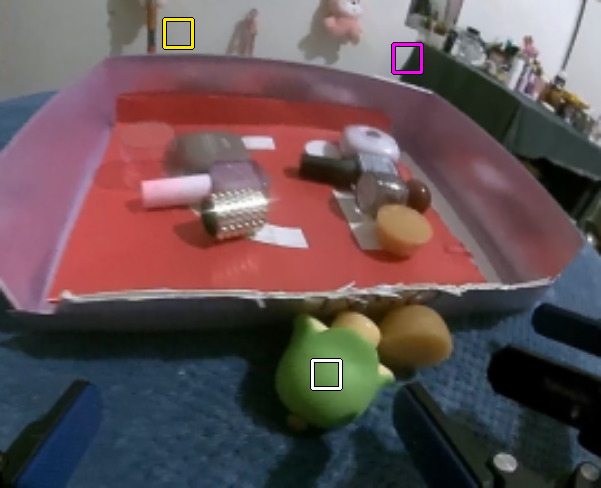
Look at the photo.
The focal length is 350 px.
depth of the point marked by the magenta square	59.1 inches
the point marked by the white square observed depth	4.6 inches
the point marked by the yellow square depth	45.2 inches
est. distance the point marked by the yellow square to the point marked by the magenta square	40.7 inches
